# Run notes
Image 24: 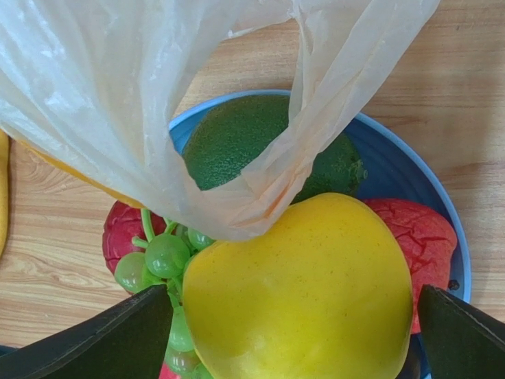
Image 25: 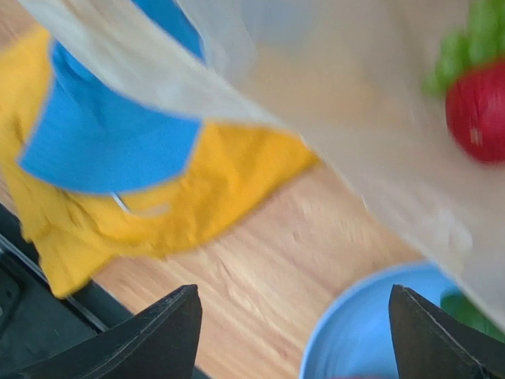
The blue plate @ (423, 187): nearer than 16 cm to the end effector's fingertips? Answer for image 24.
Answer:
yep
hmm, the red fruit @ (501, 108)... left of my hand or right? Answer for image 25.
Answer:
Hmm, right.
